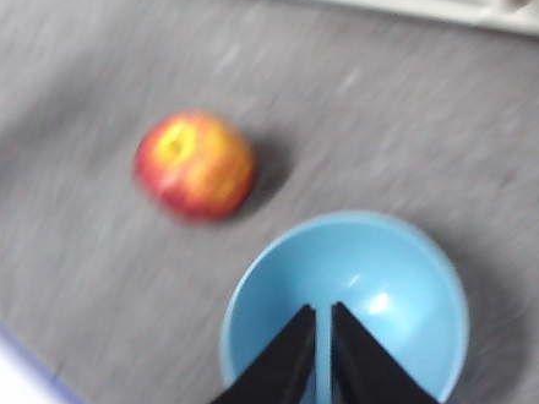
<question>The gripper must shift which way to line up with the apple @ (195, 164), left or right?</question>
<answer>left</answer>
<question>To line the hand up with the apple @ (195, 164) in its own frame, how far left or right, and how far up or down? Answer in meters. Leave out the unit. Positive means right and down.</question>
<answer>[-0.080, 0.040]</answer>
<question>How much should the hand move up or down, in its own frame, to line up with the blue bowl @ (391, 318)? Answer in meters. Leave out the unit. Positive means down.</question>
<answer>0.108</answer>
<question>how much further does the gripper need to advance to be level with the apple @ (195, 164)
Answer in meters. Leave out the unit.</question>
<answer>0.227</answer>
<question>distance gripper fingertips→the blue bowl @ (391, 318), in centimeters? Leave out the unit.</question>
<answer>19.5</answer>
